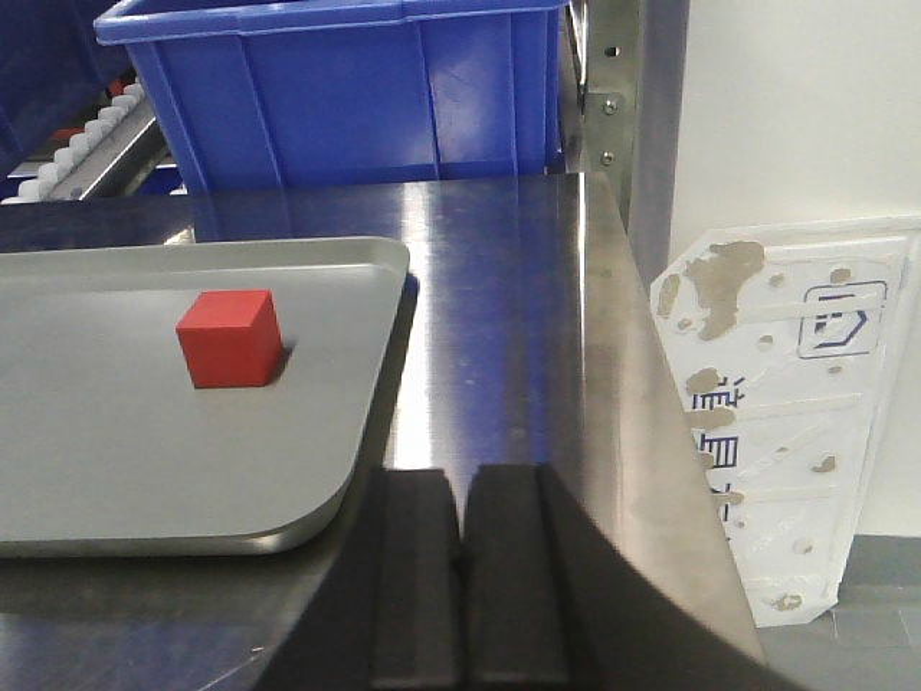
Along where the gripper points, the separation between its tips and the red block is 204 mm.
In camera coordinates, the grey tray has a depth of 316 mm.
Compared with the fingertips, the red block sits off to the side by 105 mm to the left.
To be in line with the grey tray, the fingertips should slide 146 mm to the left.
